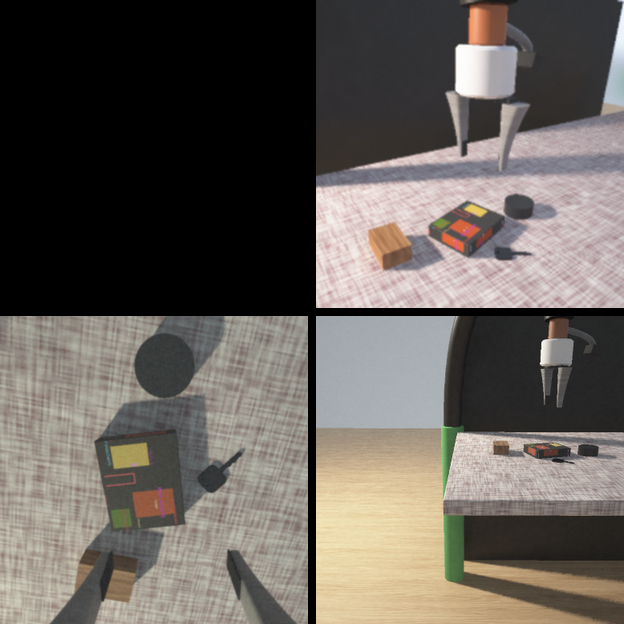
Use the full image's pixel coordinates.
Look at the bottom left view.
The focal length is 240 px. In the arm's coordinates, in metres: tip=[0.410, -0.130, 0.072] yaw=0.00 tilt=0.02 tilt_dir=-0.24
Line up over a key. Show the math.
Key: at (215, 475)
Where the gripper would land: (166, 488)
Error right in the image: about 0.055 m
Error up in the image: about 0.006 m
Image right, in the arm's axes = (cos(yaw), sin(yaw)) = (cos(0.00), sin(0.00)) = (1.000, 0.000)
Image up, in the arm's axes = (-sin(yaw), cos(yaw)) = (0.000, 1.000)
Move = error right * image right + error up * image up = 0.055 * (1.000, 0.000) + 0.006 * (0.000, 1.000) = (0.055, 0.006) m
Goal = tip + move = (0.410, -0.130) + (0.055, 0.006) = (0.465, -0.124) m
Distance to move = sqrt(0.055^2 + 0.006^2) = 0.055 m
Lined up to begin with (within 0.02 m)? 0.055 >= 0.02, so no
